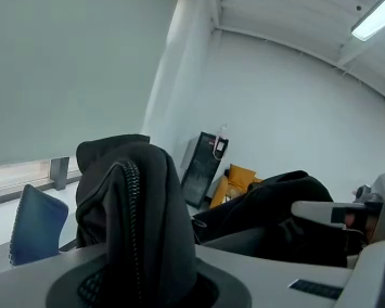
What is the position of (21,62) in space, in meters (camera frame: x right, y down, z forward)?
(-0.628, -0.384, 0.358)

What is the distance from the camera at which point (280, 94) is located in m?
2.194

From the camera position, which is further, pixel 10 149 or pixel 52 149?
pixel 52 149

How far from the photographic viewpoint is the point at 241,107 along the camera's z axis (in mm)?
2289

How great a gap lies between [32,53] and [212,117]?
2157 millimetres

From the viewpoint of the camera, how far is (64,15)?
44.9cm

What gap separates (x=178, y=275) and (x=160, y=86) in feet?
5.332

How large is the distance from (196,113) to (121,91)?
1416 millimetres

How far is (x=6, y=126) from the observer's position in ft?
1.252

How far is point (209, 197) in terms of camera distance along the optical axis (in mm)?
2349

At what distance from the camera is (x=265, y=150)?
91.01 inches

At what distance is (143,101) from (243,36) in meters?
1.846

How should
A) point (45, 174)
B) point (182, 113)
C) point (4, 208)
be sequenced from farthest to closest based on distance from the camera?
point (182, 113) > point (45, 174) > point (4, 208)

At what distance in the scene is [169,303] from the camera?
6.3cm

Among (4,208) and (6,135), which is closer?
(6,135)

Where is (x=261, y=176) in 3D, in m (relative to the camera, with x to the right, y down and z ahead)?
(0.979, 0.301, 2.353)

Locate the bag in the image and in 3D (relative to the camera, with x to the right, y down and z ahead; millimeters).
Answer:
[136,229], at (-26, 38, 73)

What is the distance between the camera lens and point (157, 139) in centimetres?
158.3
